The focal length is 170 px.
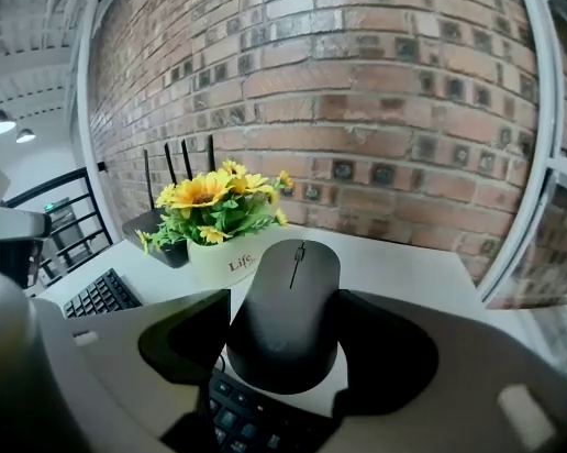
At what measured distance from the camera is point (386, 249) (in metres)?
0.323

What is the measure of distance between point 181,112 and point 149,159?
1.120ft

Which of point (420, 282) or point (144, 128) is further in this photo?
point (144, 128)

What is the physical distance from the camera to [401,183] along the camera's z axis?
0.915 ft

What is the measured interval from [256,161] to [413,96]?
36.1cm

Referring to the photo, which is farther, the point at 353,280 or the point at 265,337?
the point at 353,280

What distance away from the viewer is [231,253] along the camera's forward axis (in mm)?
239

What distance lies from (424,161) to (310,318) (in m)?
0.342

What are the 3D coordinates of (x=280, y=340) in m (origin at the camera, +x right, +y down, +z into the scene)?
(-0.001, 0.053, 0.070)

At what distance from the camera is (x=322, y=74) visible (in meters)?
0.237

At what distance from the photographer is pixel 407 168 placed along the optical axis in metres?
0.262

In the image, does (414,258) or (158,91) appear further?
(158,91)

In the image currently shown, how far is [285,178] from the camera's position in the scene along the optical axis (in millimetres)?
280

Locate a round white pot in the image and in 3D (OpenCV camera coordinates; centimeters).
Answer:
(217, 262), at (-9.7, 5.4, 23.2)

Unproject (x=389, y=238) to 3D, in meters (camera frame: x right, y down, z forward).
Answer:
(0.241, 0.030, 0.341)

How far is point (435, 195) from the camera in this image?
0.258m

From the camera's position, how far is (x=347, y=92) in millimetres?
239

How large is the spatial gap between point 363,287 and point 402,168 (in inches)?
9.10
